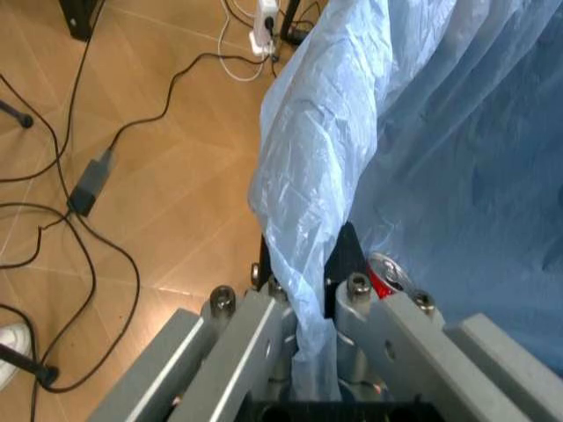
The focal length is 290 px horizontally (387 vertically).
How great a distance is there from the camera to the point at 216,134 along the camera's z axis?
3.379ft

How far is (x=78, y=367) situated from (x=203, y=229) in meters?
0.411

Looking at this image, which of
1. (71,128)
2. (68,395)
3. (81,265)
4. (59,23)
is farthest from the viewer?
(59,23)

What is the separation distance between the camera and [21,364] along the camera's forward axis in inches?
24.09

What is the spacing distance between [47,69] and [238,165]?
68.9 centimetres

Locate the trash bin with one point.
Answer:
(422,133)

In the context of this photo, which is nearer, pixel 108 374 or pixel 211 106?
pixel 108 374

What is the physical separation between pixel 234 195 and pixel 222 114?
25.6cm

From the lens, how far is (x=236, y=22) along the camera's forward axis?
1236 mm

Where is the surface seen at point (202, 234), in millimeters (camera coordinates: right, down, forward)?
(-244, 45, 900)

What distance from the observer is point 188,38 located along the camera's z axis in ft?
3.750

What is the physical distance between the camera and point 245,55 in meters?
1.186

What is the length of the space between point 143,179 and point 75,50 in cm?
46.9

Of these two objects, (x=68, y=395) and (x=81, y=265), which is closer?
(x=68, y=395)

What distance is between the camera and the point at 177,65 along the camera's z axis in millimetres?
1087

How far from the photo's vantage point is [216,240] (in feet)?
2.967

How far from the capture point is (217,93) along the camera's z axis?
3.575 feet

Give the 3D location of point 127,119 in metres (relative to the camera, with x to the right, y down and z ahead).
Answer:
(-0.520, -0.244, 0.965)
